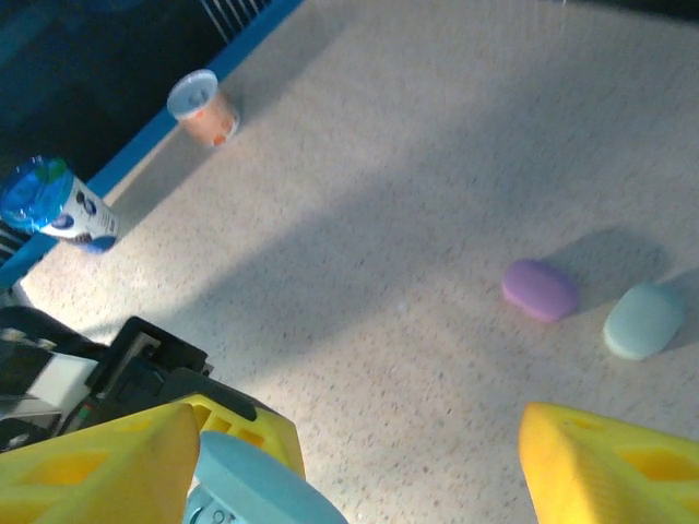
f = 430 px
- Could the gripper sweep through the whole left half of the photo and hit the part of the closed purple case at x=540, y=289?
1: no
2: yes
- 1
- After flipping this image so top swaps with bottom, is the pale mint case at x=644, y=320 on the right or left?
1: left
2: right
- 2
